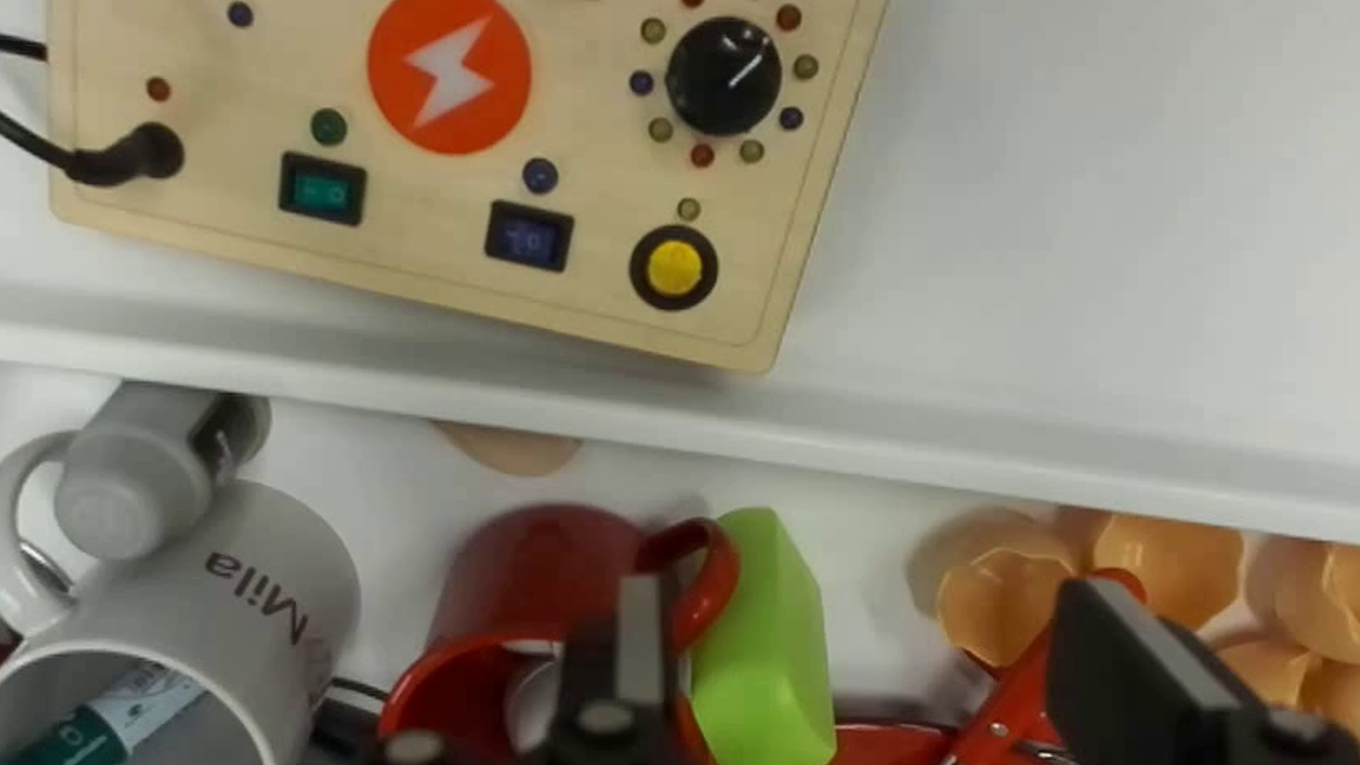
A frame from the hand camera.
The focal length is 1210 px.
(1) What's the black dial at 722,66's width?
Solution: 0.027 meters
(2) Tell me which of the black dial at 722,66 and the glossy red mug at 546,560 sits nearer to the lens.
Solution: the black dial
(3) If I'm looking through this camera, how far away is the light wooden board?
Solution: 0.288 meters
